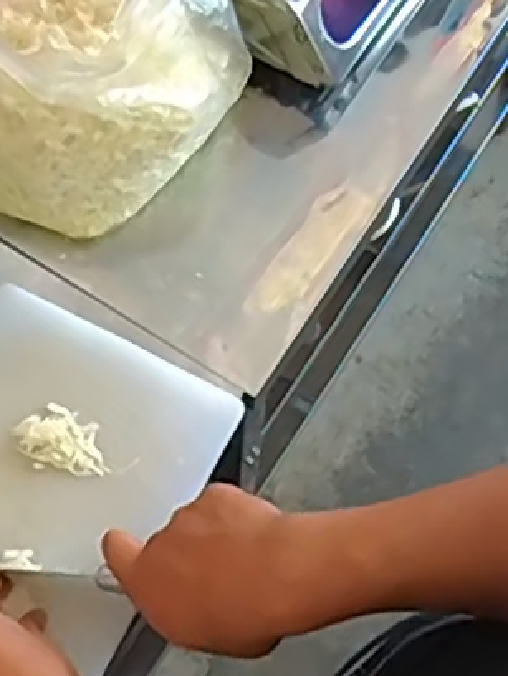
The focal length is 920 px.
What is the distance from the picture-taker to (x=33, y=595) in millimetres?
607

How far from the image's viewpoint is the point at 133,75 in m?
0.634

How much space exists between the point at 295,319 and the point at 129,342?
124mm

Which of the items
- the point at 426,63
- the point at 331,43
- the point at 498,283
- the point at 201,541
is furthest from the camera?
the point at 498,283

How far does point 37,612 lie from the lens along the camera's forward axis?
1.972 feet

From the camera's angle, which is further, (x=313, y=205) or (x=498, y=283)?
(x=498, y=283)

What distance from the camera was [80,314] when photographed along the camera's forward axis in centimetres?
68.8

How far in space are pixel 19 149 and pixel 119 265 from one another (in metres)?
0.124

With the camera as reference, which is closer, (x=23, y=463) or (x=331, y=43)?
(x=23, y=463)

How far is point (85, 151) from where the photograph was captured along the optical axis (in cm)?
64.4

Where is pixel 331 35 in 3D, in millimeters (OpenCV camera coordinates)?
(63, -243, 715)

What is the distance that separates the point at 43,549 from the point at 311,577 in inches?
8.32

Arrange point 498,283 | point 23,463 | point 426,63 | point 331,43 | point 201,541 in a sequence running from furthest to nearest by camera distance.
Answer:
point 498,283, point 426,63, point 331,43, point 23,463, point 201,541

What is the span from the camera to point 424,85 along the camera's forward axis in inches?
32.65

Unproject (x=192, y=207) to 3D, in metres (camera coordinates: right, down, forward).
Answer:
(-0.050, -0.107, 0.740)

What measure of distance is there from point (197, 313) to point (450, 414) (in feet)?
2.906

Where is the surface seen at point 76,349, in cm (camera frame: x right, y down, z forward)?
(-12.9, 0.7, 67.4)

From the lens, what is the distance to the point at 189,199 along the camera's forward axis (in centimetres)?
74.3

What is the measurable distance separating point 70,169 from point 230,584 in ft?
1.034

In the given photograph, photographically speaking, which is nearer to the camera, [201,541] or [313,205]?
[201,541]

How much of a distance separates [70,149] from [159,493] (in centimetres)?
24.6

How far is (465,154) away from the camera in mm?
1547

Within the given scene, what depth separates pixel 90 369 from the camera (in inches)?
26.31
